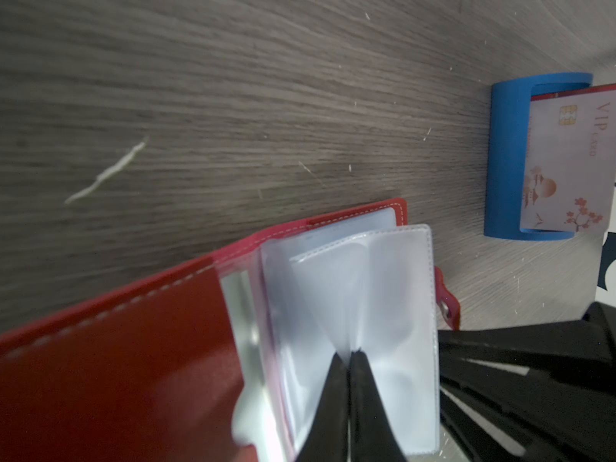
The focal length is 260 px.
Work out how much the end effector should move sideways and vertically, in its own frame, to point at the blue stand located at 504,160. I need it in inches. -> right: 4.6 inches / up: 1.7 inches
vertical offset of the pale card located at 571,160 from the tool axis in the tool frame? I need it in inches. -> up: 1.8 inches
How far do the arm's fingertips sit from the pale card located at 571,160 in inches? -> 7.7 inches
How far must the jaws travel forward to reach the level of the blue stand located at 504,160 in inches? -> 4.8 inches
